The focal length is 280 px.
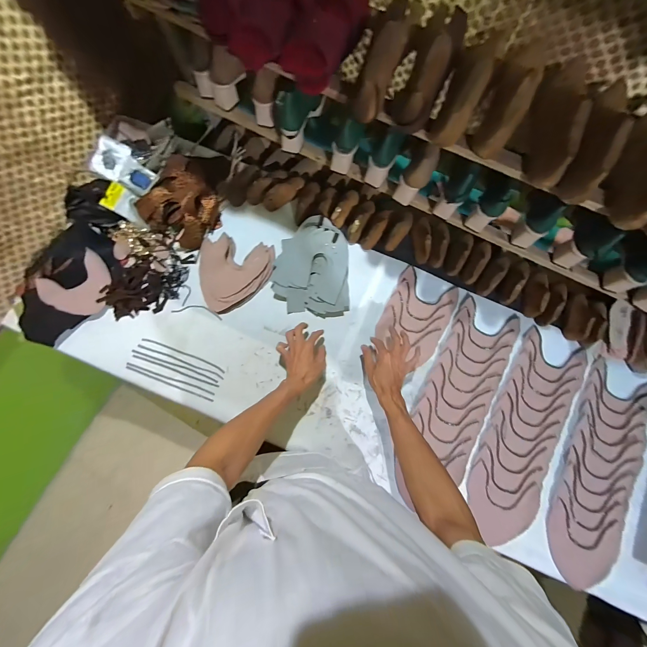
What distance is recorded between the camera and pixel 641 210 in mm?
460

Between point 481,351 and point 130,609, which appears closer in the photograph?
point 130,609

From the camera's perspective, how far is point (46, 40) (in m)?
0.640

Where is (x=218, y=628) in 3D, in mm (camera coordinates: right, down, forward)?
(-63, 183, 168)

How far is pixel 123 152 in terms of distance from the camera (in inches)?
30.52

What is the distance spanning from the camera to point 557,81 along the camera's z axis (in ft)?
1.727

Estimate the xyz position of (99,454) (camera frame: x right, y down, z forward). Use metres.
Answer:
(-1.124, 0.659, 1.404)

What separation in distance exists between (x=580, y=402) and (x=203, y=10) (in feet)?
3.838

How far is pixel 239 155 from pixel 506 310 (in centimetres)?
87.8

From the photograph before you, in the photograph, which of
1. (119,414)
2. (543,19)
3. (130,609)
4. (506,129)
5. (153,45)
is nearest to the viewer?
(130,609)

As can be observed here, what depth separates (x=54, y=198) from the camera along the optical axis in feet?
2.663

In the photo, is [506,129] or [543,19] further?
[543,19]

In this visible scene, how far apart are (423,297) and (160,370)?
717 millimetres

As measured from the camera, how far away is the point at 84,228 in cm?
74.0

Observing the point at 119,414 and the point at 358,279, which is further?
the point at 119,414

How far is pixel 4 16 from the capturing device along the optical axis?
0.572m

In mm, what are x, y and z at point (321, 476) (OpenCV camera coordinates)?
(-4, 266, 486)

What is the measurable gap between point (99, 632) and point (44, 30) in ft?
3.559

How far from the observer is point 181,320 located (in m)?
0.748

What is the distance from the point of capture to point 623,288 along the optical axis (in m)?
0.650

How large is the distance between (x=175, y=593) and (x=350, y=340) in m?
0.603

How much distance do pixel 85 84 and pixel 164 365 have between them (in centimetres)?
80.3

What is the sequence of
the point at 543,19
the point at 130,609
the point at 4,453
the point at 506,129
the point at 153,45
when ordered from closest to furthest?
the point at 130,609, the point at 506,129, the point at 543,19, the point at 153,45, the point at 4,453
